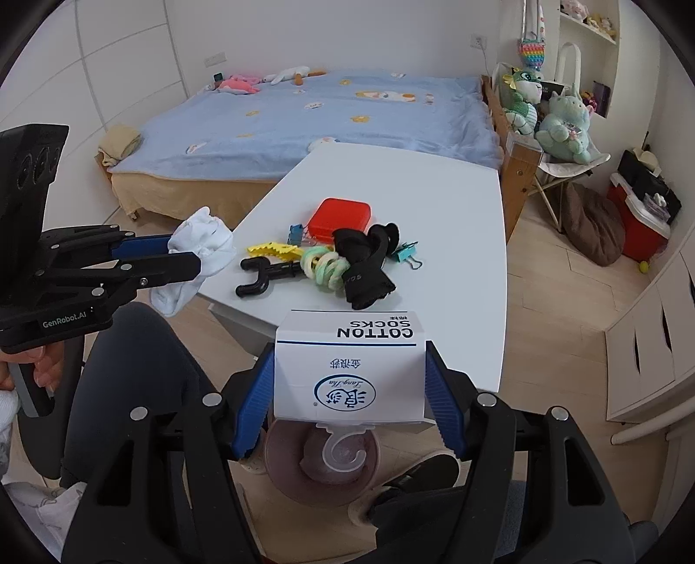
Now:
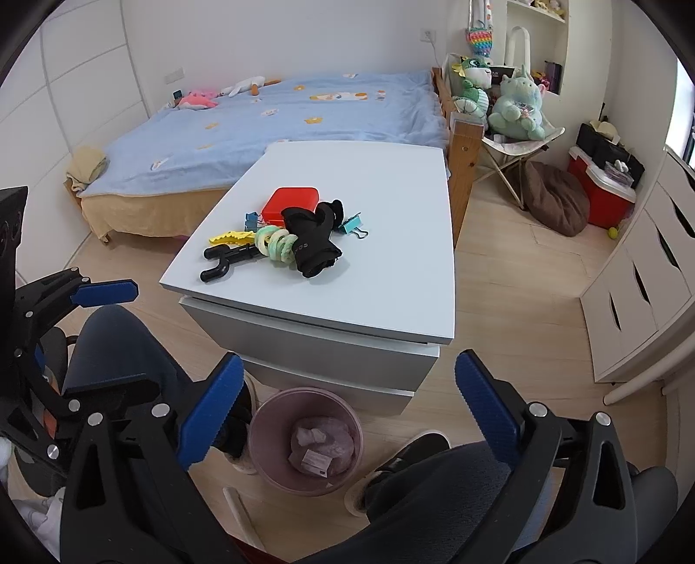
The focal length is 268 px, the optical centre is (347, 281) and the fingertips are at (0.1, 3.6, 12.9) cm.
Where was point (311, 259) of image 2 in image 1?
[364, 294]
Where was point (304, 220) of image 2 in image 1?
[357, 245]
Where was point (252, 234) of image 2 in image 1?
[296, 249]
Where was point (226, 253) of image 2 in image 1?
[266, 269]
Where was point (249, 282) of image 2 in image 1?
[290, 303]
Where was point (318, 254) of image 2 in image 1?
[372, 289]
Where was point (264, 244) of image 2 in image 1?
[311, 266]
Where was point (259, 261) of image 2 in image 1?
[302, 281]
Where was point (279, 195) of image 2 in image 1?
[328, 207]
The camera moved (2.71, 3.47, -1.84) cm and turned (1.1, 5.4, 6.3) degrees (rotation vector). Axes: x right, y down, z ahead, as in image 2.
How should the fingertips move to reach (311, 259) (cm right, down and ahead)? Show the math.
Match in image 1: (364, 294)
Lens distortion: small
Corrected for the turn = (364, 294) rotated by (-1.1, -5.4, -6.3) degrees = (340, 299)
Shift in y = 299 − 259 = 40 px
Pixels from centre = 299 − 281 = 18 px
Depth = (focal length × move down − pixels from centre × move ahead) ÷ shift = (268 × 3.47 − 18 × (-1.84)) ÷ 40 = (929.96 − (-33.12)) ÷ 40 = 963.08 ÷ 40 = 24.1 cm
Right of the camera = (x − centre x) × depth ÷ focal length = (311 − 347) × 24.1 ÷ 268 = -3.2 cm
Down from the camera = (y − centre y) × depth ÷ focal length = (259 − 281) × 24.1 ÷ 268 = -2.0 cm
Offset = (right, down, depth) − fingertips = (-3.2, -2.0, 24.1) − (0.1, 3.6, 12.9) = (-3.3, -5.6, 11.2) cm
Would the fingertips close on that exact spot? no
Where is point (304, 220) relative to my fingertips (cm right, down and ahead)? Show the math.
Match in image 1: (357, 245)
Lens distortion: small
Corrected for the turn = (357, 245) rotated by (-1.1, -5.4, -6.3) degrees = (328, 251)
Shift in y = 251 − 220 = 31 px
Pixels from centre = 251 − 281 = -30 px
Depth = (focal length × move down − pixels from centre × move ahead) ÷ shift = (268 × 3.47 − (-30) × (-1.84)) ÷ 31 = (929.96 − 55.2) ÷ 31 = 874.76 ÷ 31 = 28.2 cm
Right of the camera ≈ -4.6 cm
Down from the camera ≈ -6.6 cm
Offset = (right, down, depth) − fingertips = (-4.6, -6.6, 28.2) − (0.1, 3.6, 12.9) = (-4.7, -10.2, 15.3) cm
Would the fingertips close on that exact spot? no
